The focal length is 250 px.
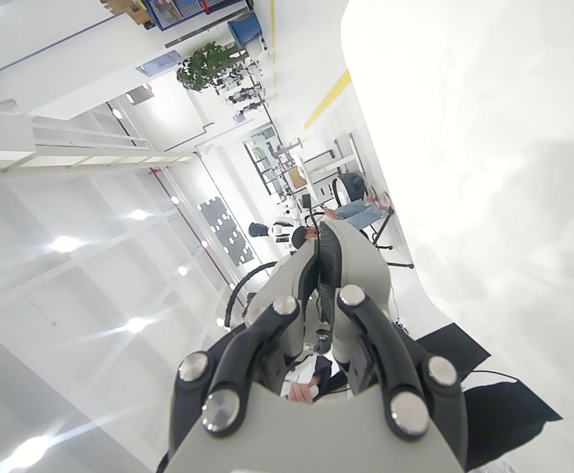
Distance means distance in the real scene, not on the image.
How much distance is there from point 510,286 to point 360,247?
0.29 metres

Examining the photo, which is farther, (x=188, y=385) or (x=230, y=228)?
(x=230, y=228)

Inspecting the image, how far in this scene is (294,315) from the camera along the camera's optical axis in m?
0.09

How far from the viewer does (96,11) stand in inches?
161.05

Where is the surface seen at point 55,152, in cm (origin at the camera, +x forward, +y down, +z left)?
(454.2, -136.2, 370.2)

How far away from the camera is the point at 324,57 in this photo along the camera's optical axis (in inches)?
91.51

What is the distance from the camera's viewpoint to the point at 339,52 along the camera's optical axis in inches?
77.78

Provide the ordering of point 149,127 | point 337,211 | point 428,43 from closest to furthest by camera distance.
point 428,43, point 337,211, point 149,127

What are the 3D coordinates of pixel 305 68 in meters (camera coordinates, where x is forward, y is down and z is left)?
(3.079, -2.118, -0.250)

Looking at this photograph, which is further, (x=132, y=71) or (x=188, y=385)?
(x=132, y=71)

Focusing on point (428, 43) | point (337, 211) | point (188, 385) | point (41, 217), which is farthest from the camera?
point (41, 217)

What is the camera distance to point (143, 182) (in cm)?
640.3

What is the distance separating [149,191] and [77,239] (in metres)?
2.17

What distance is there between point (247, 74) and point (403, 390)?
6.86 metres

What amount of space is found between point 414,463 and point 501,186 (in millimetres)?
266

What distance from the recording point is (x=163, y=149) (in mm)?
6842

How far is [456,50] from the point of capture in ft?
0.67

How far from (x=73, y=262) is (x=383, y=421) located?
17.997ft

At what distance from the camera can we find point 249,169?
6.77 m

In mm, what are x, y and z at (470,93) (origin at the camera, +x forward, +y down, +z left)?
(207, -133, -170)

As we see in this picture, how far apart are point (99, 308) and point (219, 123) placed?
481.4cm

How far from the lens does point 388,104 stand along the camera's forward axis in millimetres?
355
